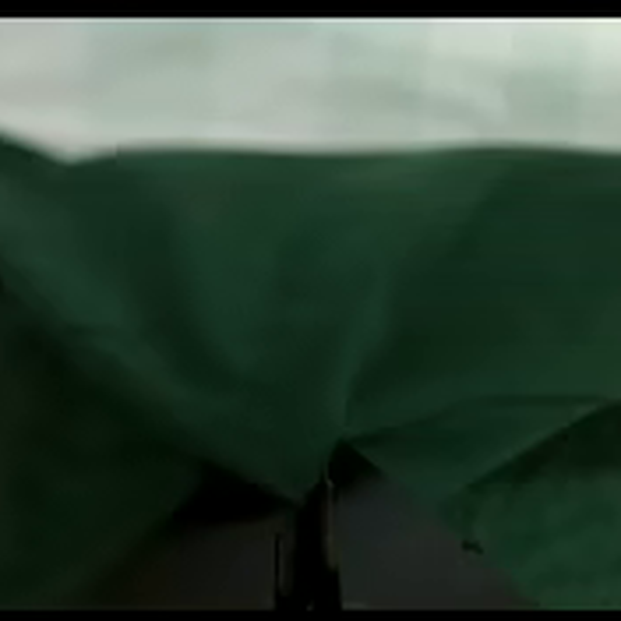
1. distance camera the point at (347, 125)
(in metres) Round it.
Roughly 0.29 m
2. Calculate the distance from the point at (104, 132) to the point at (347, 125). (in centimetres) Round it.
Roughly 8 cm
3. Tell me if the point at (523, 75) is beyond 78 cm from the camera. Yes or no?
No
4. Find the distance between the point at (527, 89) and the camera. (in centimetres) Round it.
Roughly 33 cm
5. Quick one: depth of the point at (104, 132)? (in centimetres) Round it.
Roughly 25 cm
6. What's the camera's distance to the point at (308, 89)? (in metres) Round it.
Roughly 0.28 m
